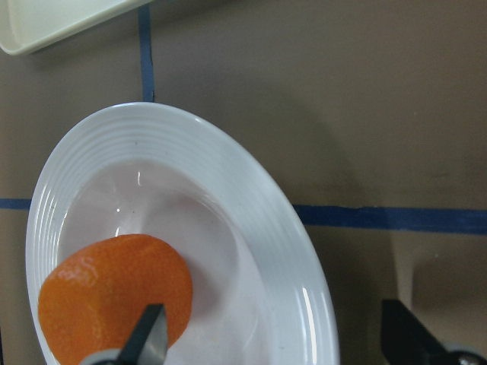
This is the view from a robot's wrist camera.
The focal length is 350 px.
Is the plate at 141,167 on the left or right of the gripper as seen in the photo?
Hmm, left.
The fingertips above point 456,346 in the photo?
Yes.
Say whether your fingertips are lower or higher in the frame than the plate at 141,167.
In the frame, the fingertips appear lower than the plate at 141,167.
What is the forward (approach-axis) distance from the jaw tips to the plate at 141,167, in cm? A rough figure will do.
About 4 cm.
